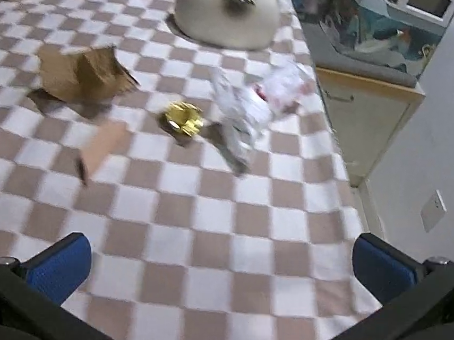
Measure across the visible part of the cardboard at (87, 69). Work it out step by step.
True size ≈ 6.1 cm
Edge pixels: (87, 50), (87, 102)
Apparent size = 102 - 50 = 52 px
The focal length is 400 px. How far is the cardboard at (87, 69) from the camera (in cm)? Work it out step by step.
Depth = focal length · true size / apparent size = 400 · 6.1 / 52 = 46.9 cm
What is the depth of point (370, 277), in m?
0.12
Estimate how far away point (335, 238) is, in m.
0.38
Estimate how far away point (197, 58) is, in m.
0.58
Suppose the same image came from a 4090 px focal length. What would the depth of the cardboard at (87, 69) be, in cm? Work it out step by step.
Depth = focal length · true size / apparent size = 4090 · 6.1 / 52 = 479.8 cm
